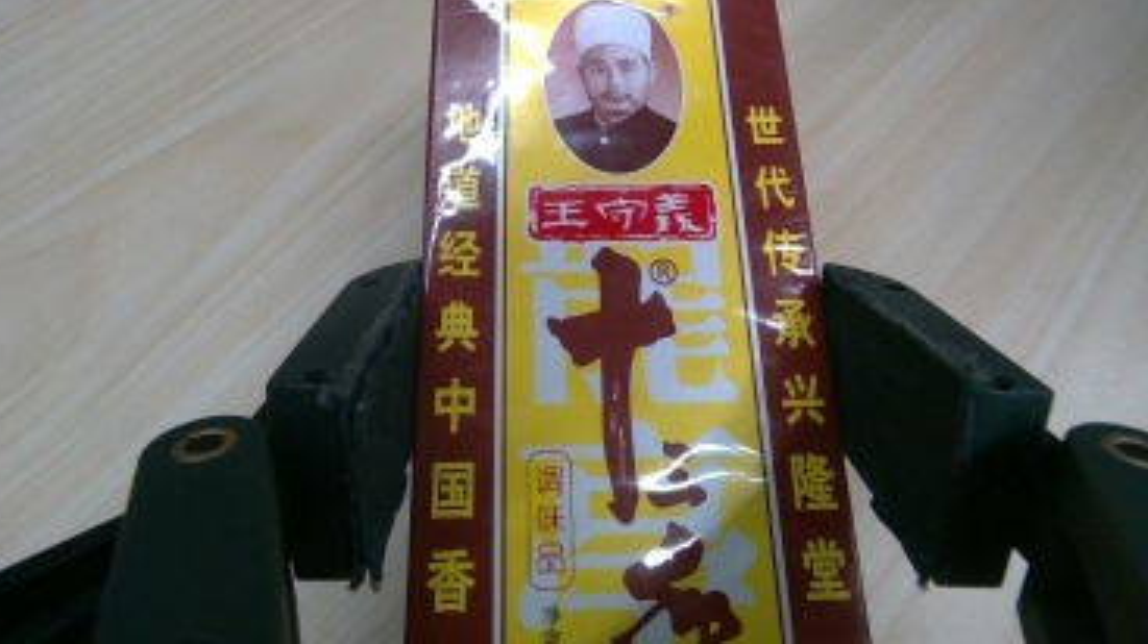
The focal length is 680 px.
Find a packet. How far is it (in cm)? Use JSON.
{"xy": [630, 489], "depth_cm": 7.8}
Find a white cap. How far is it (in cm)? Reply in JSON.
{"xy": [611, 26], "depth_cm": 10.0}
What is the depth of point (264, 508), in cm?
5.3
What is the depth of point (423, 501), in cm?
7.7
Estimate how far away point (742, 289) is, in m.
0.087
